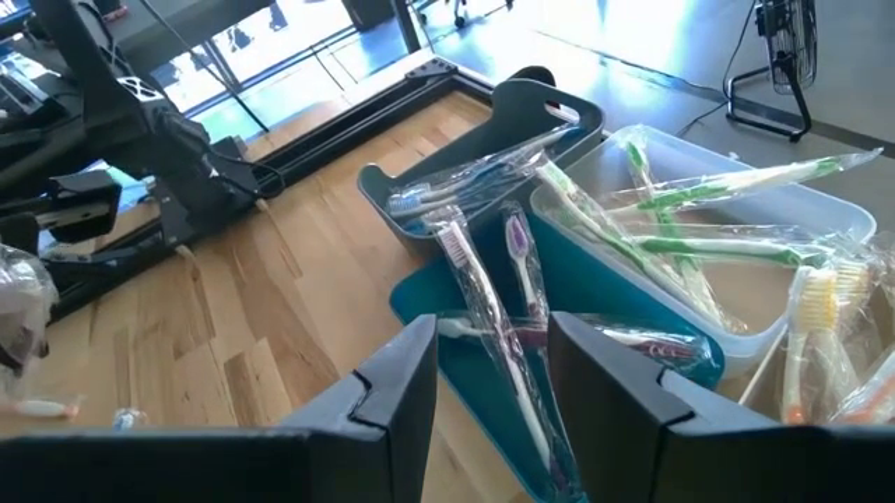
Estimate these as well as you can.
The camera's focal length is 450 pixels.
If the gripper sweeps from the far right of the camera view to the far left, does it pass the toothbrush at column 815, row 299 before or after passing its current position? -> before
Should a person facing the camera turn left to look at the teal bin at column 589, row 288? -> yes
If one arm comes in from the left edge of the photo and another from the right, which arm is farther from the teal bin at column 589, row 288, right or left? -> left
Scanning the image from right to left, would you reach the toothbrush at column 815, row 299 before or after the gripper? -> before
